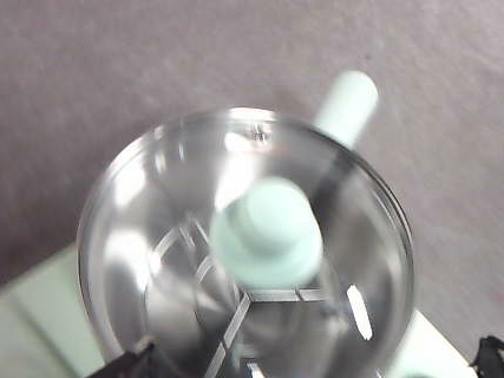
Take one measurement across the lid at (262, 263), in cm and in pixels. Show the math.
Real span ≈ 15.4 cm
Endpoints: (101, 338), (396, 201)
Span in pixels = √((396 - 101)² + (338 - 201)²) = 325 px
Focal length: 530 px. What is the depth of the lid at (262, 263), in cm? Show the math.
Distance from the camera = focal length · real span / span in pixels = 530 · 15.4 / 325 = 25.1 cm
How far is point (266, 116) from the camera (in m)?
0.283
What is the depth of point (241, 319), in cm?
25.8
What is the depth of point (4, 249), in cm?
36.1
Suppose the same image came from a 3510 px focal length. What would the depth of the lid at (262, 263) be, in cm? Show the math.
Distance from the camera = focal length · real span / span in pixels = 3510 · 15.4 / 325 = 166.3 cm
